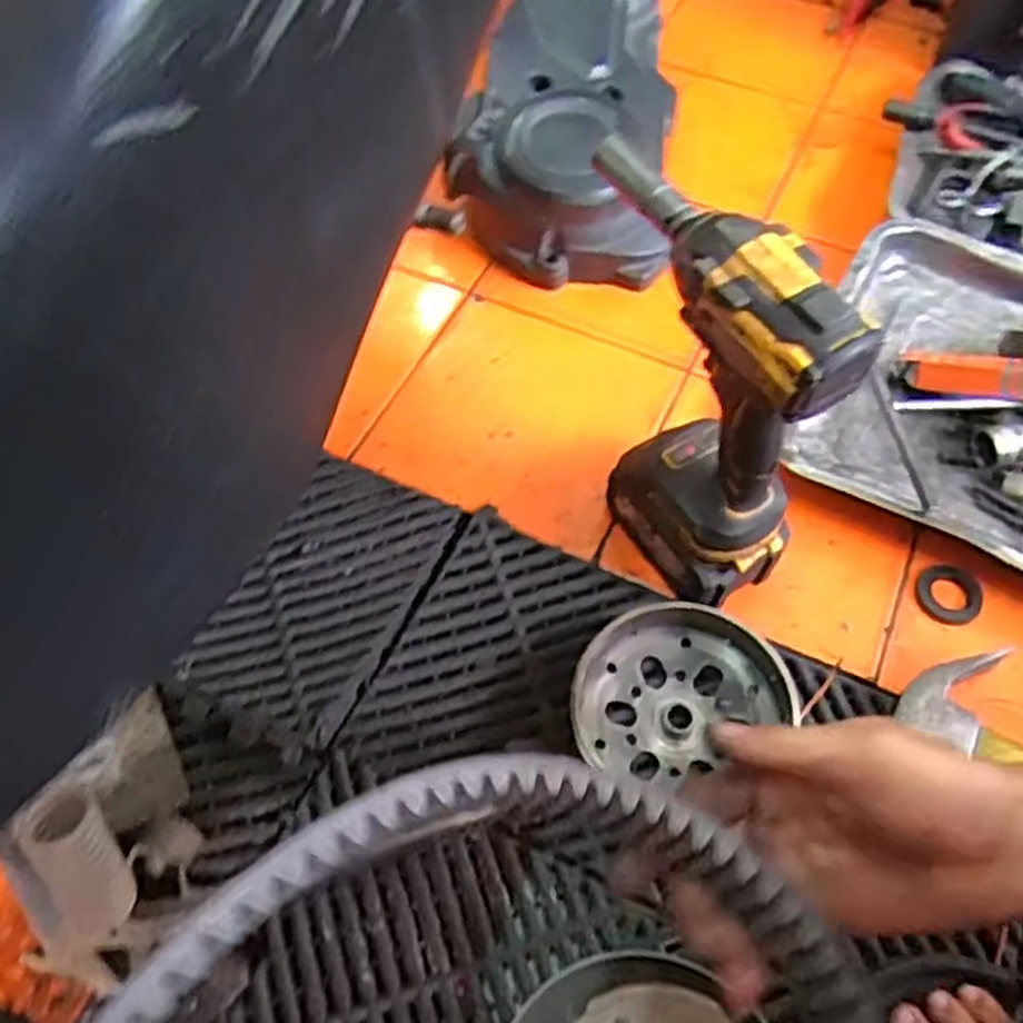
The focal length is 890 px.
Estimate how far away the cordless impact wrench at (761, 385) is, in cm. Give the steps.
Edge pixels: (608, 138), (717, 605)
Real span across the line of sight ≈ 29.3 cm
Apparent span = √((717 − 608)² + (605 − 138)²) = 480 px
Distance from the camera = focal length × real span / apparent span = 890 × 29.3 / 480 = 54.3 cm
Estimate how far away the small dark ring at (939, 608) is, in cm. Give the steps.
Edge pixels: (913, 594), (983, 594)
Real span across the line of sight ≈ 4.8 cm
Apparent span = 983 − 913 = 70 px
Distance from the camera = focal length × real span / apparent span = 890 × 4.8 / 70 = 61.0 cm
